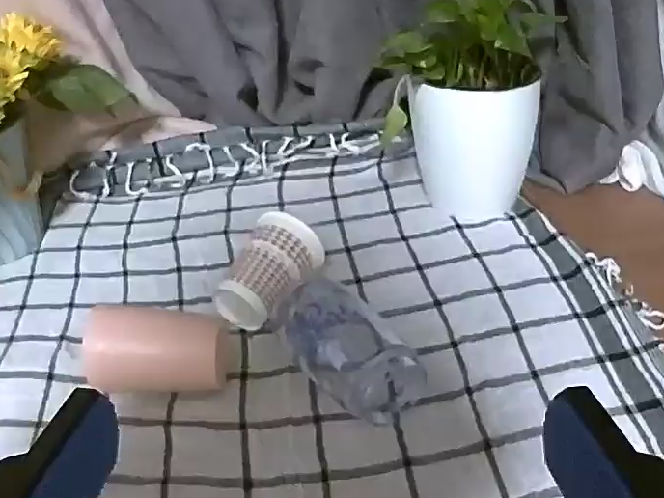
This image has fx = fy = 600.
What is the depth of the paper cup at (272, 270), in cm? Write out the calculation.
Physical size: about 11.3 cm
Opposite edges: (238, 329), (302, 221)
Apparent size = sqrt((302 - 238)^2 + (329 - 221)^2) = 126 px
Depth = focal length * physical size / apparent size = 600 * 11.3 / 126 = 53.8 cm
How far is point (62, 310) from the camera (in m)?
0.57
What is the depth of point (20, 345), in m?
0.52
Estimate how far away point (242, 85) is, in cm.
73.0
